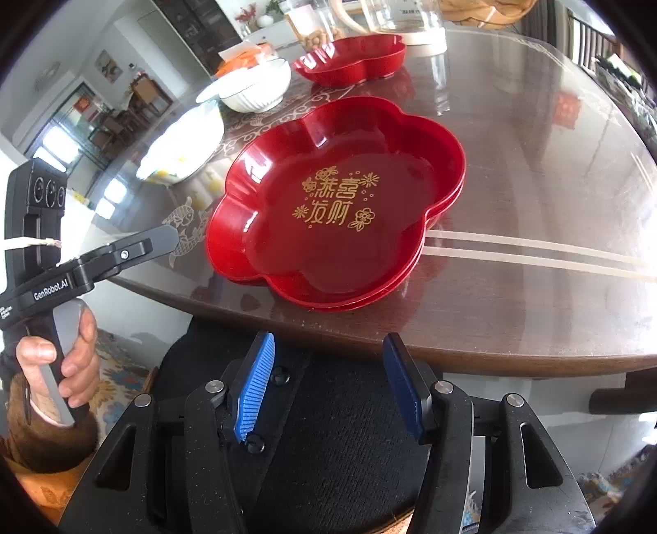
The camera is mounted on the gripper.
Question: What's the camera depth reading for the surface at (143,323)?
Answer: 1115 millimetres, roughly.

Question: Length of the straight line joining the surface at (143,323) and the surface at (379,443)?
Answer: ~1438 millimetres

Question: How far into the scene is the surface at (202,358), counting from the camera?
Answer: Around 200 millimetres.

Question: Determine whether the surface at (441,187) is located at a distance greater than 300 millimetres from the camera. True or false?
Answer: False

Question: I'd like to know the distance between the surface at (202,358) and the surface at (479,107).
Answer: ~376 millimetres

Question: How far is the surface at (214,397) from me, looking through this camera?
Answer: 70 millimetres, roughly.

Question: Estimate the camera's range to the surface at (479,107).
Answer: Approximately 191 millimetres.

